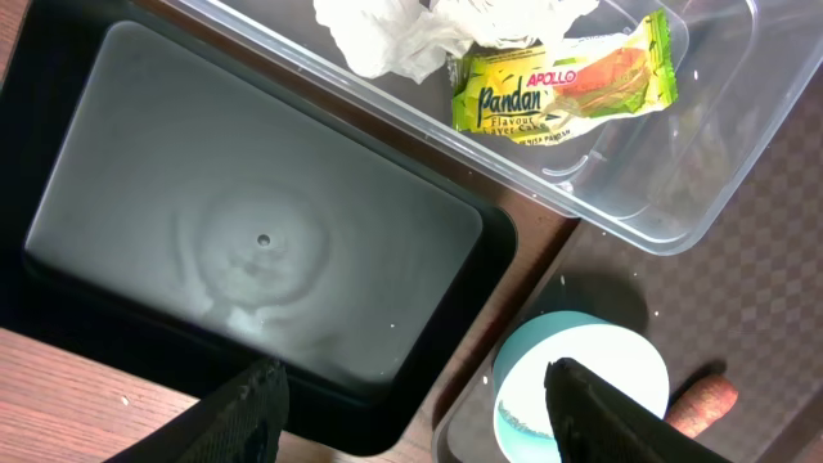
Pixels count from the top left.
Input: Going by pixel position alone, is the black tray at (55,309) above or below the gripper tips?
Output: In the photo, the black tray at (55,309) is above the gripper tips.
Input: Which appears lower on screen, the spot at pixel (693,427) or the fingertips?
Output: The spot at pixel (693,427) is lower in the picture.
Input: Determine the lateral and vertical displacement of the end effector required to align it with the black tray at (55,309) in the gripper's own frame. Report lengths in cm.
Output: You'd move 21.8 centimeters left and 8.1 centimeters down.
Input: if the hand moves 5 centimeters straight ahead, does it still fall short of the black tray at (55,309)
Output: Yep.
